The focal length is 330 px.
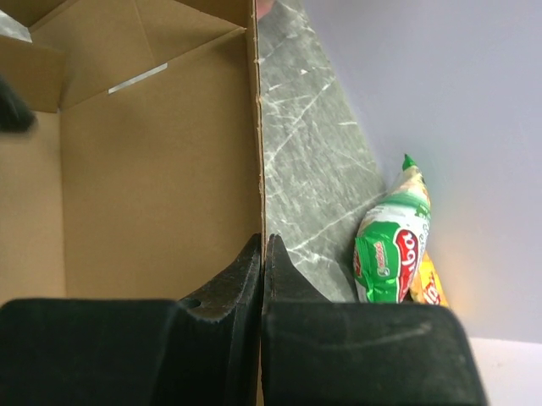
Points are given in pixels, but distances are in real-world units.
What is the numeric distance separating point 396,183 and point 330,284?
8.75 inches

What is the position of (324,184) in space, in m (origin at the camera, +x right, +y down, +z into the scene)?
(0.073, -0.025, 0.518)

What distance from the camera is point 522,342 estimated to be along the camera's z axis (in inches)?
25.49

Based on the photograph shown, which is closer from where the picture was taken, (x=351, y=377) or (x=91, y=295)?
(x=351, y=377)

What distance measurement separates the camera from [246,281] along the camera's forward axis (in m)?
0.09

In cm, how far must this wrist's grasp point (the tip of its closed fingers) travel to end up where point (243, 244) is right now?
3.0

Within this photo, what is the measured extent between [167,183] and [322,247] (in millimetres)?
320

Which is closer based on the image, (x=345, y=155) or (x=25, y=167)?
(x=25, y=167)

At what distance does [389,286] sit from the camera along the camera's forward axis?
464 mm

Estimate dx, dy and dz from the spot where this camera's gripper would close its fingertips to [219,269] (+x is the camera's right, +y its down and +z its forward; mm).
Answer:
(-26, 19, 33)

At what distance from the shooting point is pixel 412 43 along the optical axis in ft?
1.72

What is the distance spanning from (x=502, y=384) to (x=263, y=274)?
71.4 centimetres

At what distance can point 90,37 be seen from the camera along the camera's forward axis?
23.3cm

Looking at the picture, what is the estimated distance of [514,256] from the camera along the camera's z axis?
0.59m

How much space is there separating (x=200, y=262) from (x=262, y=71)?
35.0 centimetres

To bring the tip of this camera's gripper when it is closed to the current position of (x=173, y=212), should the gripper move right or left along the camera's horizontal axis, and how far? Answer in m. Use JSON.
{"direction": "left", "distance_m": 0.057}

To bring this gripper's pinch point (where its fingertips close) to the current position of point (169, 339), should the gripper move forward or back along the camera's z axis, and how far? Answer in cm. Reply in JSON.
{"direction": "back", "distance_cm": 11.6}

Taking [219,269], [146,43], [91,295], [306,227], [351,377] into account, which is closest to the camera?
[351,377]

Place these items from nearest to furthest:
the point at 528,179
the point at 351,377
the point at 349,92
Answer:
1. the point at 351,377
2. the point at 528,179
3. the point at 349,92

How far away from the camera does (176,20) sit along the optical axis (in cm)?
19.5

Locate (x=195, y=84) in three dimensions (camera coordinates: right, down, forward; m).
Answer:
(-0.049, -0.069, 0.196)

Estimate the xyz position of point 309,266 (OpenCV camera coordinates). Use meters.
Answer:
(0.044, 0.090, 0.456)

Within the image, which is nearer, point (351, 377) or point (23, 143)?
point (351, 377)

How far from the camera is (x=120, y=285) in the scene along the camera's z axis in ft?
0.73

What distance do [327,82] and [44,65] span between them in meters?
0.44

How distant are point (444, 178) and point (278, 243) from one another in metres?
0.56

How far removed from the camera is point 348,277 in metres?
0.52
